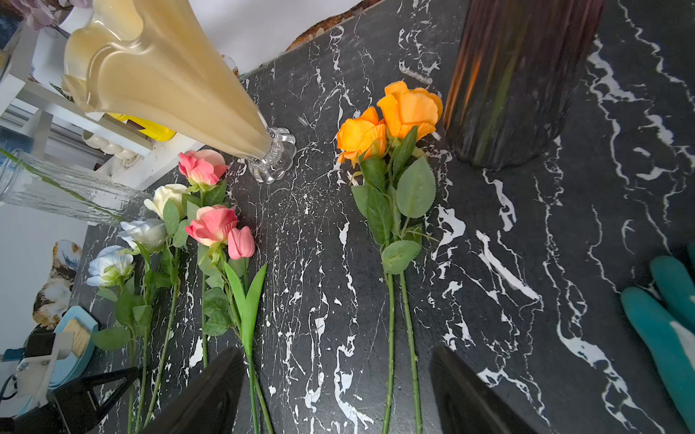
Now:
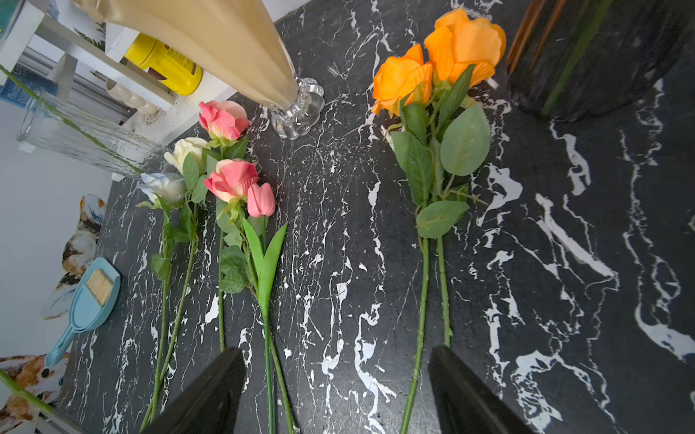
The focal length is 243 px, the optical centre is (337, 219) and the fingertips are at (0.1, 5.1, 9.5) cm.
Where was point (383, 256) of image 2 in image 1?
[355, 291]
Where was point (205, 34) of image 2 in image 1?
[185, 110]
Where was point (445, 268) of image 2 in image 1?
[408, 299]
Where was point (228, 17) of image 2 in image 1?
[205, 96]
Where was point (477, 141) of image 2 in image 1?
[425, 188]
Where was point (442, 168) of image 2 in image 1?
[398, 211]
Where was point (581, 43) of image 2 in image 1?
[494, 109]
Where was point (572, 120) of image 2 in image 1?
[497, 169]
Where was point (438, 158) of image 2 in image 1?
[395, 203]
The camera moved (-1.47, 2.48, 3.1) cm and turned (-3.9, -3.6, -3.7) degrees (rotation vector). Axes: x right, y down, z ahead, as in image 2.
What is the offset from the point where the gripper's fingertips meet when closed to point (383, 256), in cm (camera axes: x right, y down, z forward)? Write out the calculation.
Same point in image 1: (355, 291)
Lens distortion: small, but non-square pixels can throw off triangulation
Depth by eye ≈ 26.5 cm
Right of the camera ≈ 5.0 cm
Down from the camera ≈ 3.7 cm
Offset = (right, down, depth) - fingertips = (5.0, 3.7, 26.5) - (0.1, 5.1, 9.5) = (4.9, -1.4, 17.0) cm
Between the fingers? no
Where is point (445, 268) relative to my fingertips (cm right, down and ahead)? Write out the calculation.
Same point in image 1: (408, 299)
Lens distortion: small
Corrected for the turn = (408, 299) rotated by (3.9, 3.6, 3.7) degrees = (418, 287)
Disparity in x = 418 - 445 = -27 px
Pixels from centre = 418 - 337 = 81 px
Depth = (focal length × move right - pixels from centre × move ahead) / disparity = (243 × (-1.47) - 81 × 3.1) / (-27) = (-357.21 - 251.1) / (-27) = -608.31 / (-27) = 22.5 cm
Right of the camera ≈ 10.0 cm
Down from the camera ≈ 4.2 cm
Offset = (right, down, depth) - fingertips = (10.0, 4.2, 22.5) - (0.1, 5.1, 9.5) = (9.9, -0.9, 13.0) cm
Between the fingers? no
